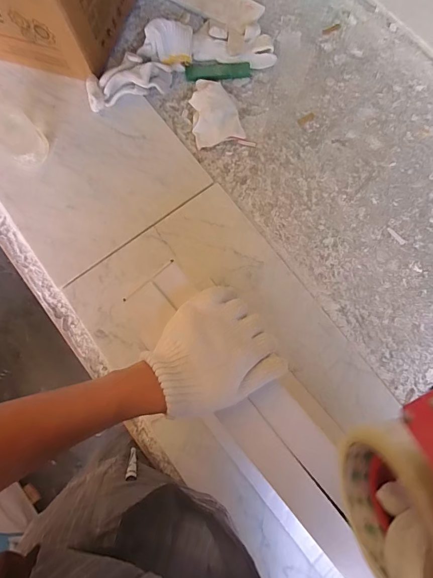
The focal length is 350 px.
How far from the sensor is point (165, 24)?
58.6 cm

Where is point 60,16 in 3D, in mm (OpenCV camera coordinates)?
(-228, -396, 511)

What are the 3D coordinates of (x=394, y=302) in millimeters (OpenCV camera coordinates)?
(271, 20, 537)

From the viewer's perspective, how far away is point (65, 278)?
21.87 inches

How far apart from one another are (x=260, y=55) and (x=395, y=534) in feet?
2.310

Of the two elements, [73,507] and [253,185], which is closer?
[73,507]

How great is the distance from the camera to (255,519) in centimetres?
46.7

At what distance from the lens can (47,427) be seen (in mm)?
289

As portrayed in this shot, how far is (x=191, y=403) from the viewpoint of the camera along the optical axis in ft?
1.030

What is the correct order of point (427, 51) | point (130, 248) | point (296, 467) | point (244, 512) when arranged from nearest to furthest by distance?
point (296, 467) → point (244, 512) → point (130, 248) → point (427, 51)

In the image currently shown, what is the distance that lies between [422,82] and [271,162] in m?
0.315

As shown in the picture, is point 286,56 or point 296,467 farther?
point 286,56

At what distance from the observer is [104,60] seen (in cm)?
62.9

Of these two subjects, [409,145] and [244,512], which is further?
[409,145]

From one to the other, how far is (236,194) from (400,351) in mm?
351

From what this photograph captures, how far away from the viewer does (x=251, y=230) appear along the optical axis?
0.554 meters

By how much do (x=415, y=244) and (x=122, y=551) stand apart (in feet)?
1.833

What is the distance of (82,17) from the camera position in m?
0.541

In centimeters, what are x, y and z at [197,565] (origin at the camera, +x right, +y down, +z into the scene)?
(-1.8, 25.9, 32.9)

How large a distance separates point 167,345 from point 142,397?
5.7 cm

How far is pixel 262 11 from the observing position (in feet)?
2.171

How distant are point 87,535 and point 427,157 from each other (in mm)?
712

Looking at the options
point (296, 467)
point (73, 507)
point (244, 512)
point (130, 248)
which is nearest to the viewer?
point (296, 467)
